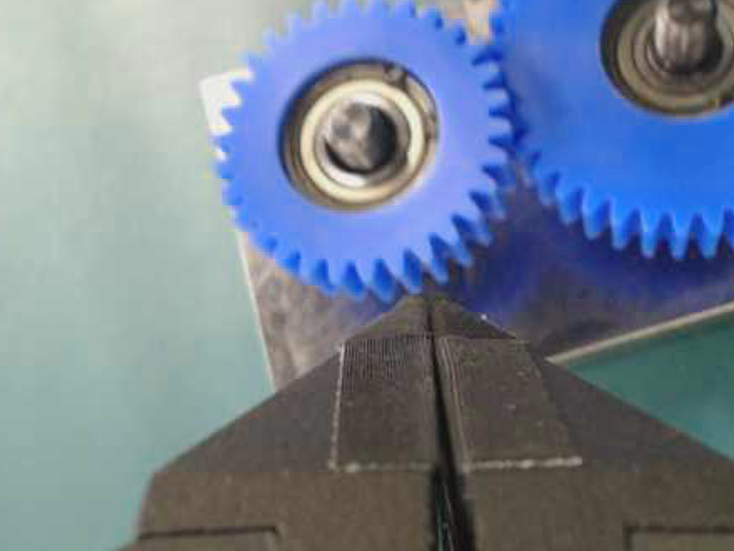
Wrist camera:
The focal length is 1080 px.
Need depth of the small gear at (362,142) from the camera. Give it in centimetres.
about 21.4 centimetres
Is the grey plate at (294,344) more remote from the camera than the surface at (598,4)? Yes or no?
yes
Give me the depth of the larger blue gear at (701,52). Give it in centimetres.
about 21.2 centimetres
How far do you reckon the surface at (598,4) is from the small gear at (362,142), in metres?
about 0.058 metres
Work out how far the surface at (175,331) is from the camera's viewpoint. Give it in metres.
about 0.298 metres
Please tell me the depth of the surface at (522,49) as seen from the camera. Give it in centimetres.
about 22.6 centimetres
